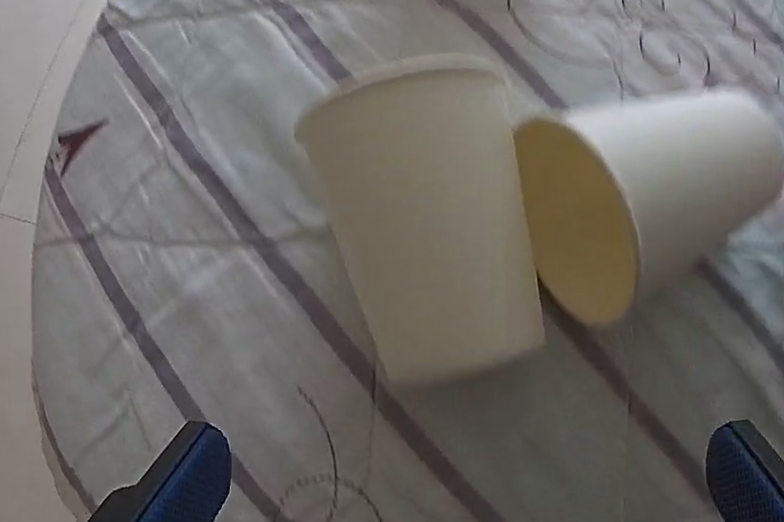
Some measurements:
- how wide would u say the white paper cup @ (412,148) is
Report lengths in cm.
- 5.7 cm
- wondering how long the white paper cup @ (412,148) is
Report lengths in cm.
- 9.0 cm
